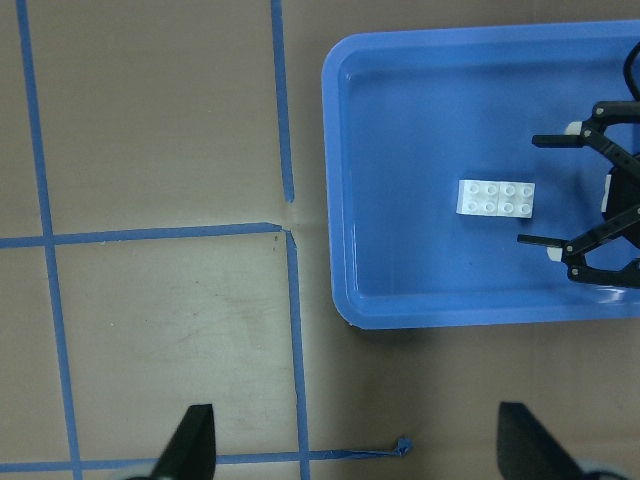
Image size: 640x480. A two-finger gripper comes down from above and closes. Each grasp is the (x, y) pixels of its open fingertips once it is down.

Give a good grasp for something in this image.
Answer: [[489, 225], [494, 170]]

